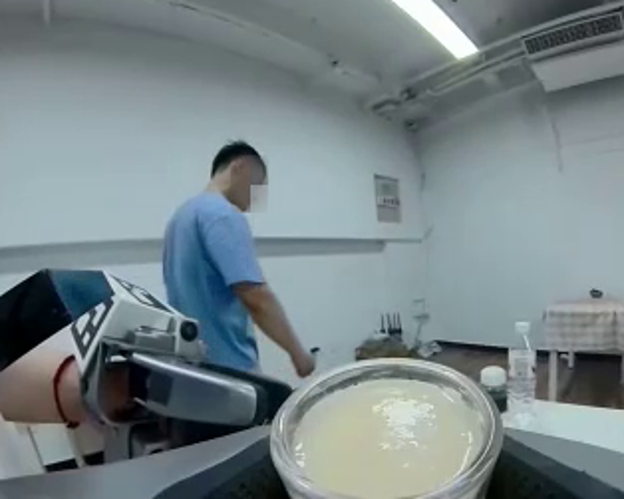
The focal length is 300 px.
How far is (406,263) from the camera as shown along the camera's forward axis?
140.07 inches

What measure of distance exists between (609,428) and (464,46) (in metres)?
2.62

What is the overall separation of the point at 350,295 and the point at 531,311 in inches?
79.32

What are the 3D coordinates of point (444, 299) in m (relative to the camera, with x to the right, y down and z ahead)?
(1.674, 0.632, 3.537)

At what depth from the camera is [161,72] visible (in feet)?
7.17

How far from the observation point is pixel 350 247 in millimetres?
3122

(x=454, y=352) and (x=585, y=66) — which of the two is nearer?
(x=585, y=66)

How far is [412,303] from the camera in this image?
356.8 centimetres

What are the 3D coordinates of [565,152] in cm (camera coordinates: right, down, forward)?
(252.1, -109.1, 232.9)

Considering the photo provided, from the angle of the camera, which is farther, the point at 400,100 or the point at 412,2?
the point at 400,100

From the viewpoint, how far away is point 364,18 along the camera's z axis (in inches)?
90.45

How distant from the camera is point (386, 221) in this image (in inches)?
133.14

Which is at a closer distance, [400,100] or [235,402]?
[235,402]

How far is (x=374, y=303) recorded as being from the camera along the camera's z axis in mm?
3244

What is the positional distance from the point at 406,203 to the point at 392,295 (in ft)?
3.83

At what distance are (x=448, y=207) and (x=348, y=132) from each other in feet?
5.03

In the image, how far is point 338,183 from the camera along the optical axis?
9.972 feet
